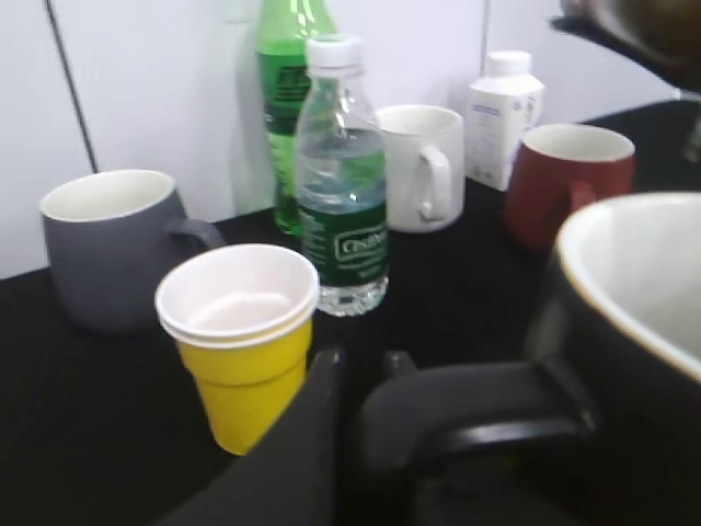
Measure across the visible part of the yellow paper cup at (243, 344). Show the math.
Actual size ≈ 5.9 cm
Edge pixels: (188, 370), (313, 313)
Apparent size = sqrt((313 - 188)^2 + (370 - 313)^2) = 137 px
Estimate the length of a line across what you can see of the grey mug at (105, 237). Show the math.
Actual size ≈ 10.0 cm
Edge pixels: (57, 293), (161, 172)
Apparent size = sqrt((161 - 57)^2 + (293 - 172)^2) = 160 px
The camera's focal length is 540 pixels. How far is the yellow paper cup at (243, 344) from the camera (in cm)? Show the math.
Distance = focal length * actual size / apparent size = 540 * 5.9 / 137 = 23.3 cm
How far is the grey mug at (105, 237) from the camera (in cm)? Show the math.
Distance = focal length * actual size / apparent size = 540 * 10.0 / 160 = 33.8 cm
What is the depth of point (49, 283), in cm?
40.1
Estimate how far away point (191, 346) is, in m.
0.22
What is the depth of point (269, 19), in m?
0.39
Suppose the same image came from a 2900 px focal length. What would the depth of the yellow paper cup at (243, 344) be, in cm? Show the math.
Distance = focal length * actual size / apparent size = 2900 * 5.9 / 137 = 124.9 cm
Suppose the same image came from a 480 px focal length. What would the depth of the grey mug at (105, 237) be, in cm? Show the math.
Distance = focal length * actual size / apparent size = 480 * 10.0 / 160 = 30.0 cm
